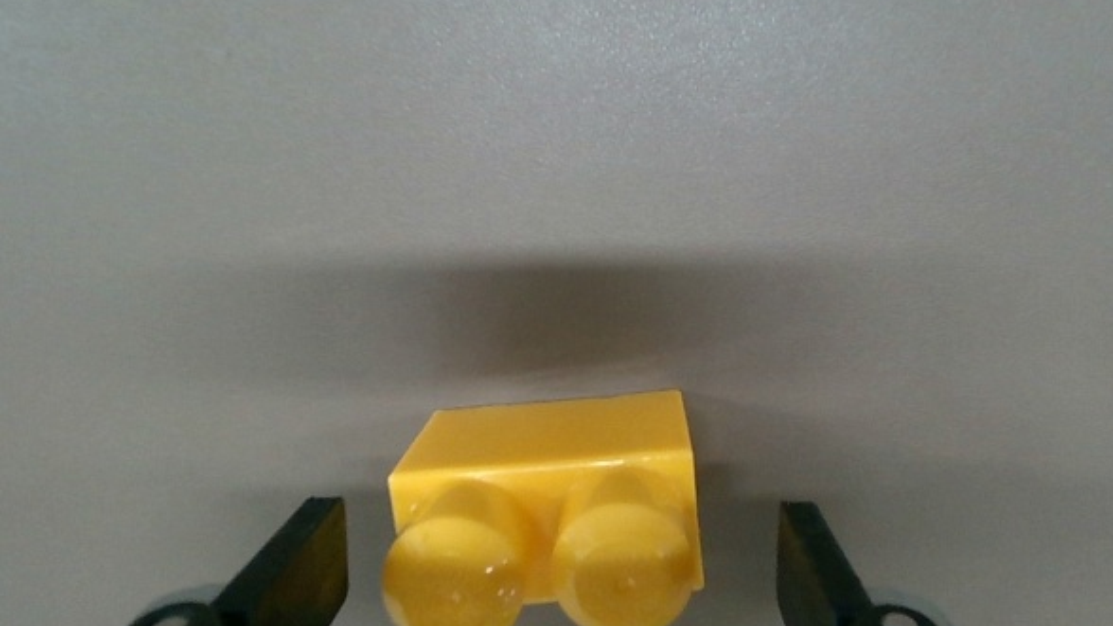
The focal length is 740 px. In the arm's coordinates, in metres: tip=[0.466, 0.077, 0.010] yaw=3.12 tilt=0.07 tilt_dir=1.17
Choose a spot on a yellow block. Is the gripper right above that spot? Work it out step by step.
Yellow block: at (549, 517)
Going straight down, the gripper lands at: (565, 518)
Error right in the picture ≈ -0.001 m
Error up in the picture ≈ 0.011 m
Picture right, in the arm's axes = (cos(yaw), sin(yaw)) = (cos(3.12), sin(3.12)) = (-1.000, 0.022)
Picture up, in the arm's axes = (-sin(yaw), cos(yaw)) = (-0.022, -1.000)
Move = error right × picture right + error up × picture up = -0.001 × (-1.000, 0.022) + 0.011 × (-0.022, -1.000) = (0.001, -0.011) m
New position = tip + move = (0.466, 0.077) + (0.001, -0.011) = (0.467, 0.066) m
Distance to move = √(0.001² + (-0.011)²) = 0.011 m
Lined up (within 0.02 m)? 0.011 < 0.02, so yes
